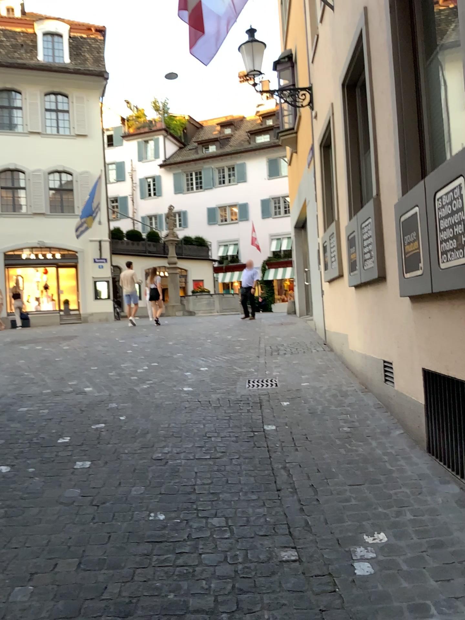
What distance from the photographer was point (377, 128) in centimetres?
409

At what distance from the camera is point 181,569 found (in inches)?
92.8

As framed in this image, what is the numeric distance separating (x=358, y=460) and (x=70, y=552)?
6.37ft

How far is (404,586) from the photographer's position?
85.3 inches

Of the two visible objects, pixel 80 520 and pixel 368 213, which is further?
pixel 368 213

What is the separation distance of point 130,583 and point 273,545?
70cm

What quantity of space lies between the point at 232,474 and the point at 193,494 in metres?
0.37

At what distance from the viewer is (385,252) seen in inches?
166

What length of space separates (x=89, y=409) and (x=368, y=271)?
293 centimetres

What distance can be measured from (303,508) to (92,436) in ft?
6.48

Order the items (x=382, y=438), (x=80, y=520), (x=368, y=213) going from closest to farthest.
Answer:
(x=80, y=520) < (x=382, y=438) < (x=368, y=213)

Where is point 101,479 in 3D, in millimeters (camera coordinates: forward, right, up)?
(3330, -834, -1133)

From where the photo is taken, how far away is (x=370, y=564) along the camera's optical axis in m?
2.33

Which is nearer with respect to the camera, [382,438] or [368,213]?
[382,438]

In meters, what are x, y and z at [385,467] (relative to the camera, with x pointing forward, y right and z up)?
(3.38, 1.00, -1.07)

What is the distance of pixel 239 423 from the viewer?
448cm

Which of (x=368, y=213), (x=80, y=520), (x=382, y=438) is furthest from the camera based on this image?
(x=368, y=213)

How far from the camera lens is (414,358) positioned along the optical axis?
12.1 ft

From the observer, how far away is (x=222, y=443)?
401 cm

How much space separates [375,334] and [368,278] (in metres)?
0.53

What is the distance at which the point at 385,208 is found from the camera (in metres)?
4.10

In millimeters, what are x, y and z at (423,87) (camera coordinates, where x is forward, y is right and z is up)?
(3738, 1388, 1559)
